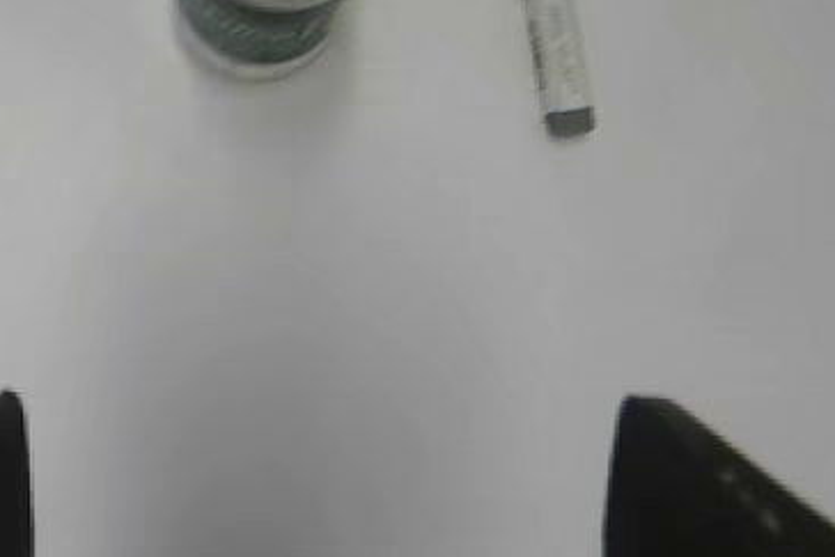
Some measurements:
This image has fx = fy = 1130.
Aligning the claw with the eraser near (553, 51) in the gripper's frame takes 9.0 cm right and 2.7 cm down.
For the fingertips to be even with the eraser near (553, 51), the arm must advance 29.6 cm.
